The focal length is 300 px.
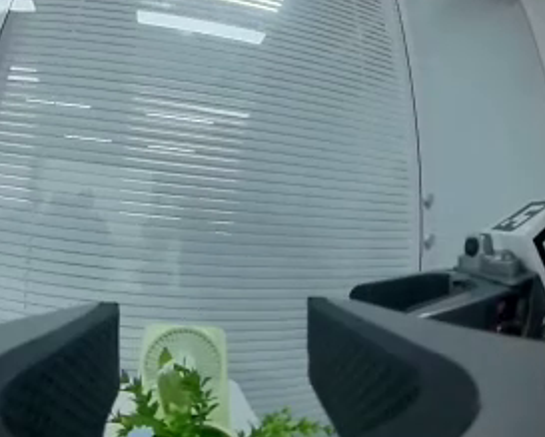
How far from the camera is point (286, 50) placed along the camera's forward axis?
2.051 feet

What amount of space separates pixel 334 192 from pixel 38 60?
70.0cm

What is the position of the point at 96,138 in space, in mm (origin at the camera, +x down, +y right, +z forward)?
(-149, -341, 503)

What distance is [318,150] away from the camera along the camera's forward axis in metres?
0.653

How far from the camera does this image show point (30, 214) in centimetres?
46.7

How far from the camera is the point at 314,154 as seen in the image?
65.0 cm

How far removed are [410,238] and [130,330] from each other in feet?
2.142

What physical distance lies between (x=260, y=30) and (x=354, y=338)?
699 millimetres

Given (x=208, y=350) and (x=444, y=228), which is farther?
(x=444, y=228)

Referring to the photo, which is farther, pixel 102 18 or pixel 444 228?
pixel 444 228

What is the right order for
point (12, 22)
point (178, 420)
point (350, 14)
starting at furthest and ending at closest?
1. point (350, 14)
2. point (12, 22)
3. point (178, 420)

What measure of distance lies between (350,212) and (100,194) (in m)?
0.529

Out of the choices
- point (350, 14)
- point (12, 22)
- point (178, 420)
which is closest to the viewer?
point (178, 420)

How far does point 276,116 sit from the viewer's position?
621 mm

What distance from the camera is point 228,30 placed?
580 mm

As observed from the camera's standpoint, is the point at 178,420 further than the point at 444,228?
No

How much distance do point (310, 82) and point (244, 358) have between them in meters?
0.616

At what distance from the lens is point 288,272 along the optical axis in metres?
0.635

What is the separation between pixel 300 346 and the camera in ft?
2.108

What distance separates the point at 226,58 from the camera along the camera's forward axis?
1.907 feet

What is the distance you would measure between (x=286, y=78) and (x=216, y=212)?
33.6cm

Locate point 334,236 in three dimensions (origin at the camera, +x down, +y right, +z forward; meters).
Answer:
(0.040, 0.135, 0.667)

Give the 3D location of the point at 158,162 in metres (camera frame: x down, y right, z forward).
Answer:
(-0.107, -0.222, 0.549)
